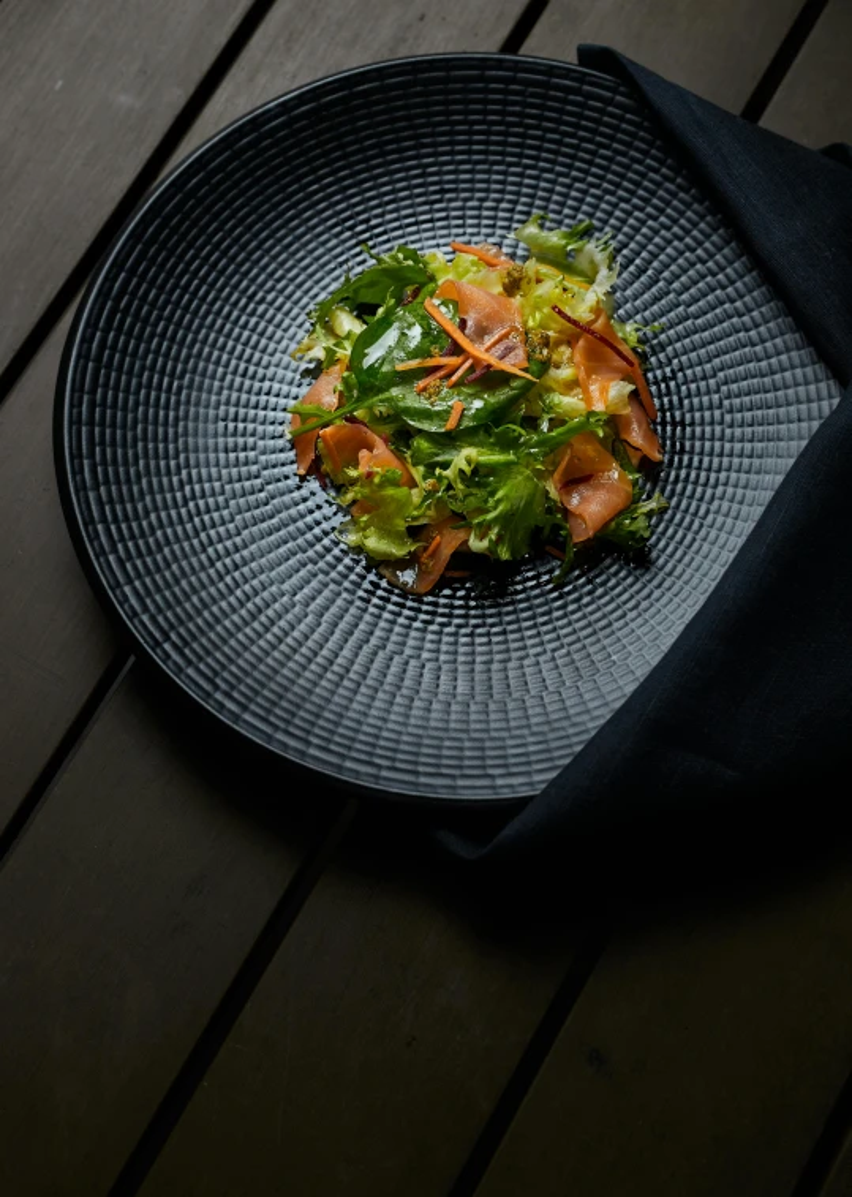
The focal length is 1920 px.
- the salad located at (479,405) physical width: 128 mm.
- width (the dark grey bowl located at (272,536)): 266 mm.
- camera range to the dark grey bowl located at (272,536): 688 mm.
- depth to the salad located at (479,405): 675 mm.
